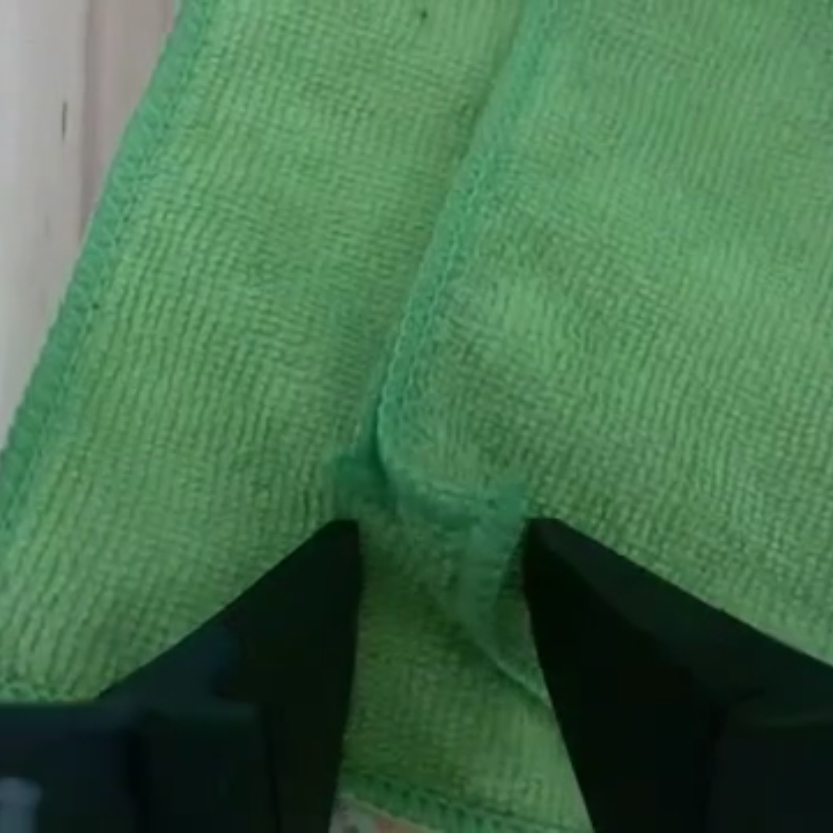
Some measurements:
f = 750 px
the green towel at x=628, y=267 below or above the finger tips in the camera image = above
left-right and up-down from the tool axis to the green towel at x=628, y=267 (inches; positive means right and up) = (+1.2, +1.5)
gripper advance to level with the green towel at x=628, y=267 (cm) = 2.0
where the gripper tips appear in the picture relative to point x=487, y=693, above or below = above
